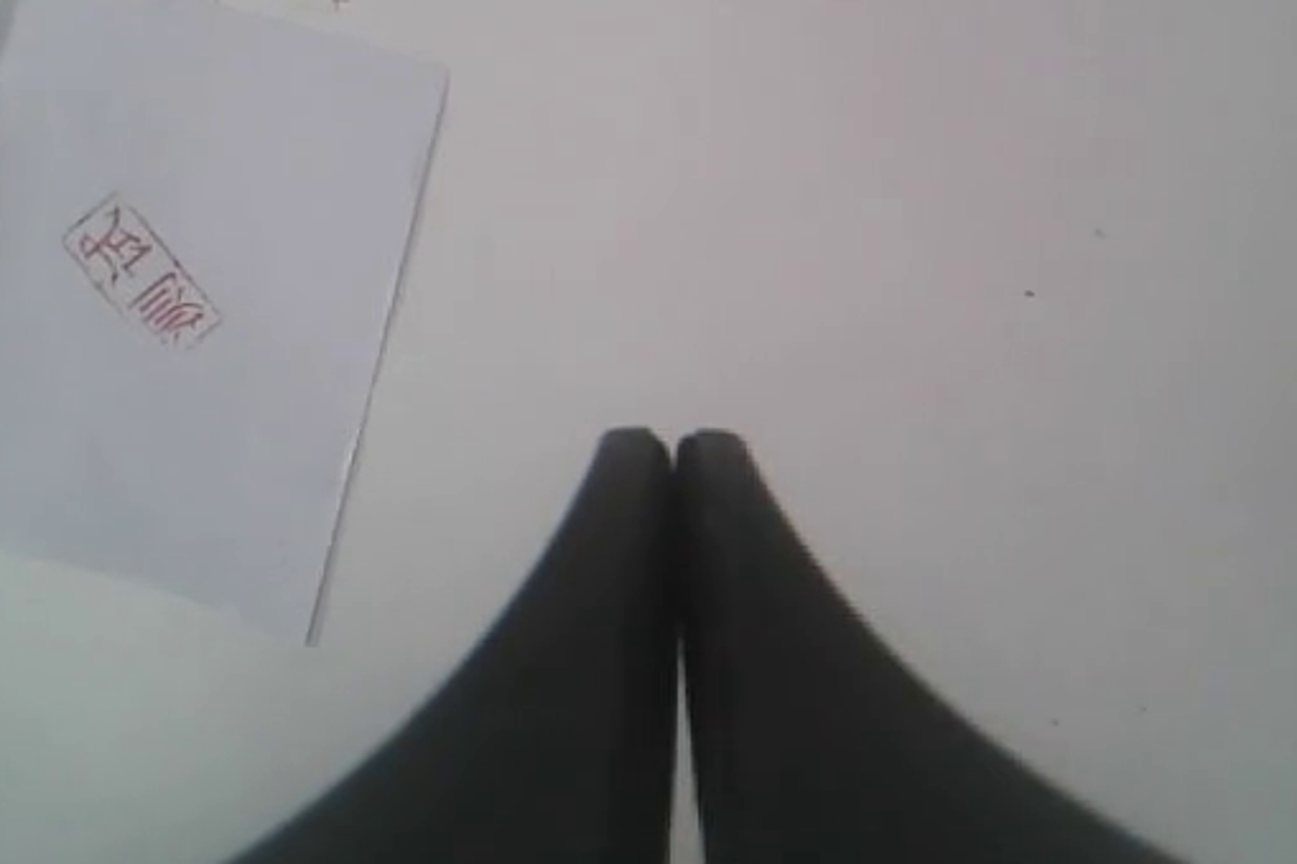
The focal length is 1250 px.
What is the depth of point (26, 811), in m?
0.315
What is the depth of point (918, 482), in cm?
28.5
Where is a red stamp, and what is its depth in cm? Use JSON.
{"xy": [123, 256], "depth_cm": 29.9}
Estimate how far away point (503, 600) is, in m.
0.297
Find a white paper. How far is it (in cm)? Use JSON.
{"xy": [194, 197], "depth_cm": 29.6}
